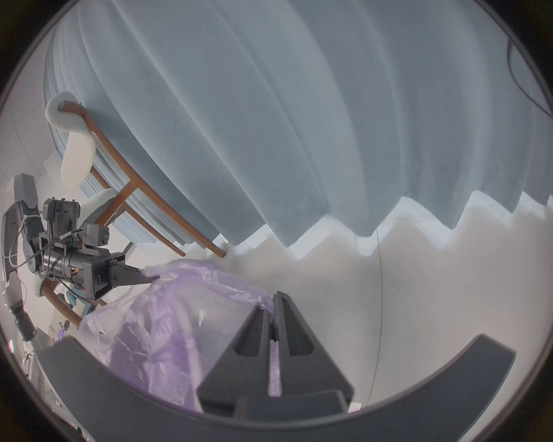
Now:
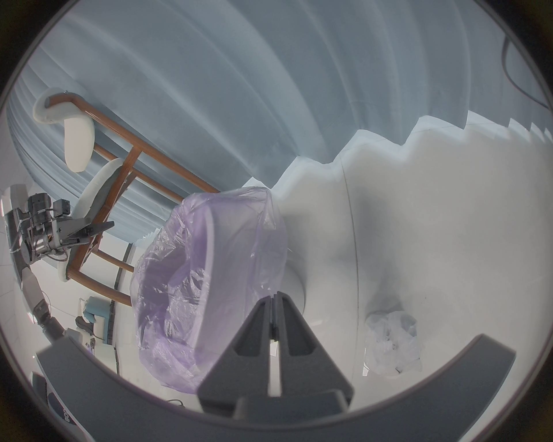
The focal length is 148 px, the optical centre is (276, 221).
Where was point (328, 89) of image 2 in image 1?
[387, 146]
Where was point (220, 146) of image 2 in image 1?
[236, 183]
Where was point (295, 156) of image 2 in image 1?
[323, 214]
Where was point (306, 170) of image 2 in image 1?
[334, 236]
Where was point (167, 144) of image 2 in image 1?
[175, 168]
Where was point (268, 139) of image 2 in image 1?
[297, 193]
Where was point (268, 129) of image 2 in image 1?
[299, 180]
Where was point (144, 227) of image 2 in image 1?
[145, 234]
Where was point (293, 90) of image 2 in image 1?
[346, 139]
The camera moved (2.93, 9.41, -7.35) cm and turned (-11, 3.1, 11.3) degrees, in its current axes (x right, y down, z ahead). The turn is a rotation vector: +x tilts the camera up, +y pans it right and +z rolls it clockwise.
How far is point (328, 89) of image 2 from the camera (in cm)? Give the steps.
Same point in image 1: (387, 146)
Lens distortion: too large to triangulate
Estimated depth ≈ 24.6 cm
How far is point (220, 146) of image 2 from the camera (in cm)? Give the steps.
Same point in image 1: (236, 183)
Lens distortion: too large to triangulate
Estimated depth ≈ 43.6 cm
